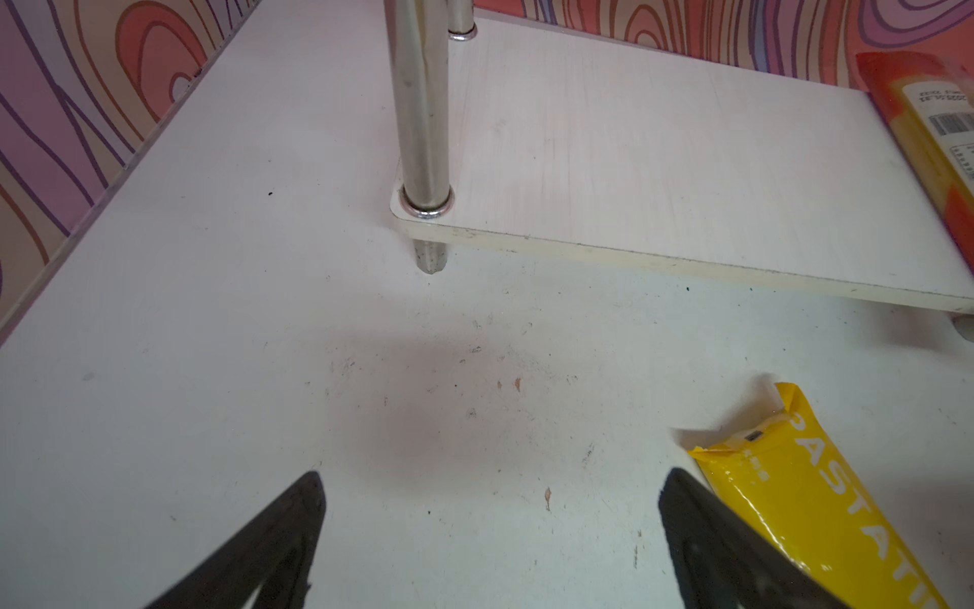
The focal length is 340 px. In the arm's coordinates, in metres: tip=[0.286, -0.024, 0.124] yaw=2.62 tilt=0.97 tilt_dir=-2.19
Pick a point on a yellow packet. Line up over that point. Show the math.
Yellow packet: at (779, 472)
Spot straight below the gripper: (459, 497)
Offset right in the image ≈ 0.184 m
Offset up in the image ≈ 0.009 m
Image right, in the arm's axes = (cos(yaw), sin(yaw)) = (cos(2.62), sin(2.62)) = (-0.867, 0.498)
Image up, in the arm's axes = (-sin(yaw), cos(yaw)) = (-0.498, -0.867)
Move = offset right × image right + offset up × image up = 0.184 × (-0.867, 0.498) + 0.009 × (-0.498, -0.867) = (-0.164, 0.084) m
New position = tip + move = (0.286, -0.024) + (-0.164, 0.084) = (0.122, 0.060) m
Length of the move = √((-0.164)² + 0.084²) = 0.184 m
Lined up already (within 0.02 m)? 0.184 ≥ 0.02, so no
